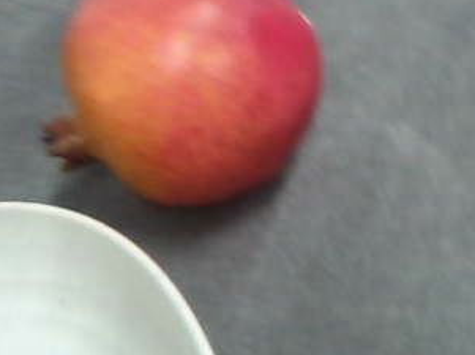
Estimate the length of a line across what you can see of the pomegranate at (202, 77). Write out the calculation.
Actual size ≈ 7.8 cm
Endpoints: (66, 26), (310, 118)
Apparent size = √((310 - 66)² + (118 - 26)²) = 261 px
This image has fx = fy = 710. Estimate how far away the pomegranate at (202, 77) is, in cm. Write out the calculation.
Depth = focal length × actual size / apparent size = 710 × 7.8 / 261 = 21.2 cm
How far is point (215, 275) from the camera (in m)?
0.227
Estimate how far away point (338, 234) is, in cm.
22.9
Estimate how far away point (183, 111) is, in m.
0.197
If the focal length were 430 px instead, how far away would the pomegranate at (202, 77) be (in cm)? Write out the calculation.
Depth = focal length × actual size / apparent size = 430 × 7.8 / 261 = 12.9 cm
